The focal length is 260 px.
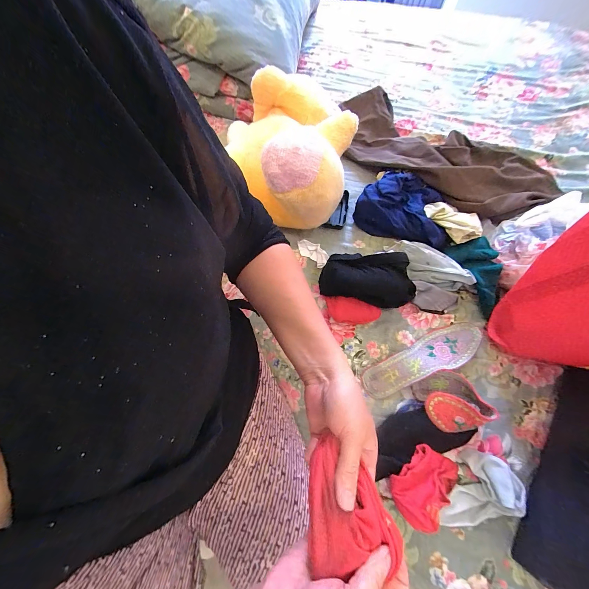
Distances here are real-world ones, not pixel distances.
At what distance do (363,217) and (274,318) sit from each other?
372 millimetres

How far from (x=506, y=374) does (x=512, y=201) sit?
34.6 centimetres

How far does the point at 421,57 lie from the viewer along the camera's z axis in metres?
0.953

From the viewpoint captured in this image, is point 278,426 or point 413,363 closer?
point 278,426

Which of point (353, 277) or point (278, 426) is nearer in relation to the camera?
point (278, 426)

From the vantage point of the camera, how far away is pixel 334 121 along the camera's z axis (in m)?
0.517

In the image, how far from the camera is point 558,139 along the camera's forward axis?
2.364 feet

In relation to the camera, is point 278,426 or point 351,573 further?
point 278,426

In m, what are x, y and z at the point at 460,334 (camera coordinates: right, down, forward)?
(0.309, 0.074, 0.481)

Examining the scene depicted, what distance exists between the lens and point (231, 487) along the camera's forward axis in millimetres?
335

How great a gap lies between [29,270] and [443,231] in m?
0.601

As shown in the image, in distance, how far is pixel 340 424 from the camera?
0.816 feet

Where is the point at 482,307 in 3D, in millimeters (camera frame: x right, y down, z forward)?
(366, 24, 502)

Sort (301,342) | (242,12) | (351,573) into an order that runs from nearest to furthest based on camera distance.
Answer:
(351,573)
(301,342)
(242,12)

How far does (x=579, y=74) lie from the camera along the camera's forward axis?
0.830 meters

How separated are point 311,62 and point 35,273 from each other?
42.13 inches

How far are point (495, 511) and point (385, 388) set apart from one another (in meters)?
0.214

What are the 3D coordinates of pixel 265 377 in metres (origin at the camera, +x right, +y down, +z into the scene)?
(-0.047, 0.135, 0.419)

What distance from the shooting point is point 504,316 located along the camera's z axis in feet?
1.442

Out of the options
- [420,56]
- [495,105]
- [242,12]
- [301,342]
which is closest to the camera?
[301,342]

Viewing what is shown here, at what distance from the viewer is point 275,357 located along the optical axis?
1.647 ft

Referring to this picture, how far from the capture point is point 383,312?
0.503 metres

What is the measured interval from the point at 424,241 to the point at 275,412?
0.427m
